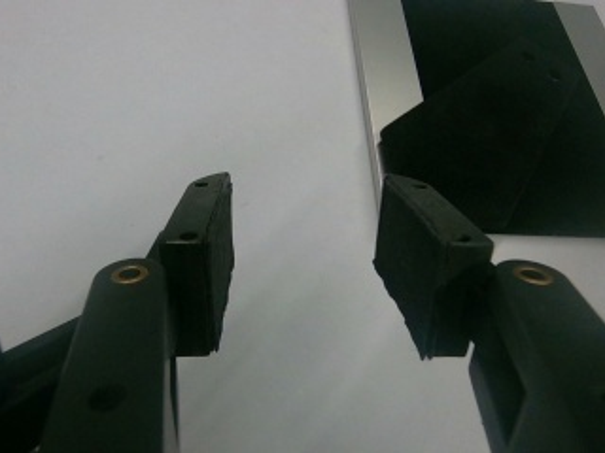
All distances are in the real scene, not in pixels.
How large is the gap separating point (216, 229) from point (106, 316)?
0.031 meters

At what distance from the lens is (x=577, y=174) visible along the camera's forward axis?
0.205m

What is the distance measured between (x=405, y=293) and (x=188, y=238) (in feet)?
0.163

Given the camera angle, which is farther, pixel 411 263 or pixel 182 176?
pixel 182 176

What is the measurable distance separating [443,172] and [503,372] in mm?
136

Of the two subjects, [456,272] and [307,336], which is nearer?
[456,272]

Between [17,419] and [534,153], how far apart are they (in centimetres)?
22.3

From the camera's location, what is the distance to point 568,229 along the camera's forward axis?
189 millimetres

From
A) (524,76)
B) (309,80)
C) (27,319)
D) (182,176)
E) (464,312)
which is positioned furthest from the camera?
(524,76)

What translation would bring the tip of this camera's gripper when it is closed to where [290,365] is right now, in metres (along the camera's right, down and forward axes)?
(-0.003, 0.053, 0.036)

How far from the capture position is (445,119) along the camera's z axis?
20.5cm

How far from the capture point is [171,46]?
198mm

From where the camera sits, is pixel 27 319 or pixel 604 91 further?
pixel 604 91

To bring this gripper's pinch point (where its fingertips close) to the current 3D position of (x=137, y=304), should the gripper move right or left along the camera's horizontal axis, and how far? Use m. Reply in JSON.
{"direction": "left", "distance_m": 0.026}

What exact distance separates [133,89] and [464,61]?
0.172m

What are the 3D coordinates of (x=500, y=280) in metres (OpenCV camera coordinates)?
(0.035, 0.010, 0.074)

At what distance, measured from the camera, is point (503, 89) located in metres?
0.222

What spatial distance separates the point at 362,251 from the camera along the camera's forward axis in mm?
168

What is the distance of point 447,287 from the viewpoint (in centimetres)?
8.1

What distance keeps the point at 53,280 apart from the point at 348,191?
12.0 cm

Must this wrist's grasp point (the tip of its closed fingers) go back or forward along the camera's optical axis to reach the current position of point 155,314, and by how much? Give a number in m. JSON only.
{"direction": "back", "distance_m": 0.042}

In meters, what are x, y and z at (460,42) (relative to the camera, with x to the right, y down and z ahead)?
(0.088, -0.103, 0.233)

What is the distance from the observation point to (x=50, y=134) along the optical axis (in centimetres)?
16.5

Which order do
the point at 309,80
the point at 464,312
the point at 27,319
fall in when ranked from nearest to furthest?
the point at 464,312 < the point at 27,319 < the point at 309,80

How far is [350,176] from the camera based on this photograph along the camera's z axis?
183 mm

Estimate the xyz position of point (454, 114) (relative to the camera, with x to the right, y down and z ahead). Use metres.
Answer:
(0.075, -0.056, 0.207)

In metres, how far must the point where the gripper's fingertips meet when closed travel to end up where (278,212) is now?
0.062
